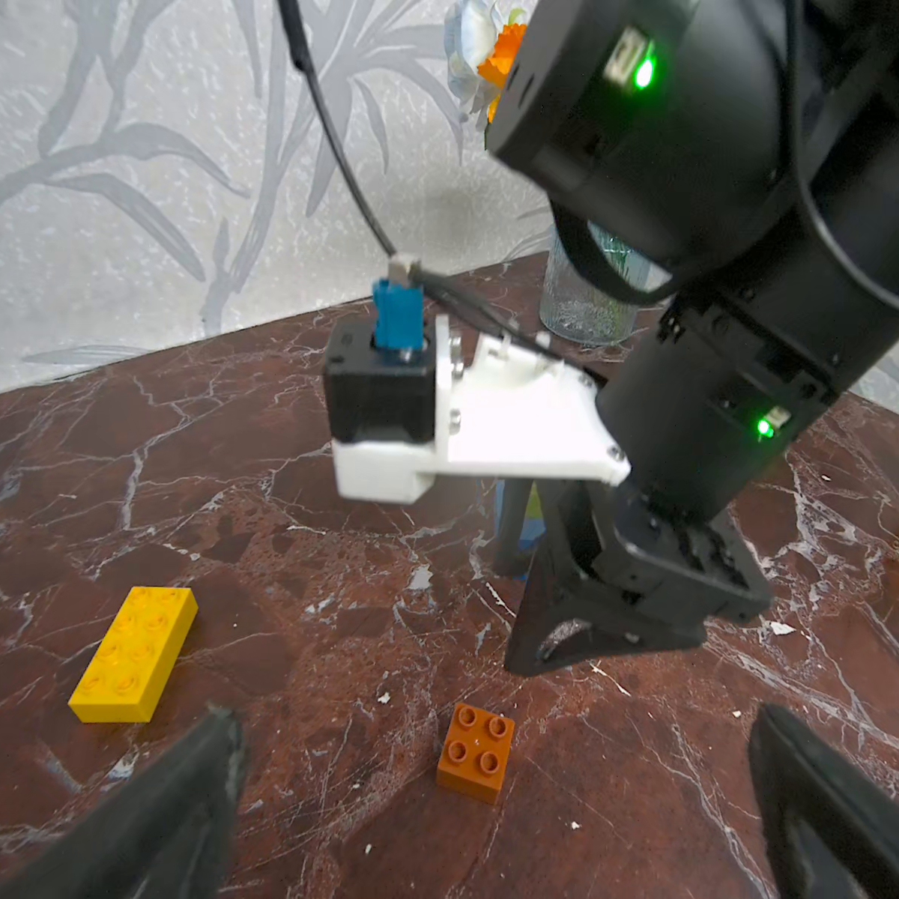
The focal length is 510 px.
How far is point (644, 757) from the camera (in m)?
0.273
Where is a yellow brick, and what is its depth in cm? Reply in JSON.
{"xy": [126, 676], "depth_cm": 25.4}
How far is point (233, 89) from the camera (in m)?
0.483
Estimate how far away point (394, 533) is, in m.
0.367
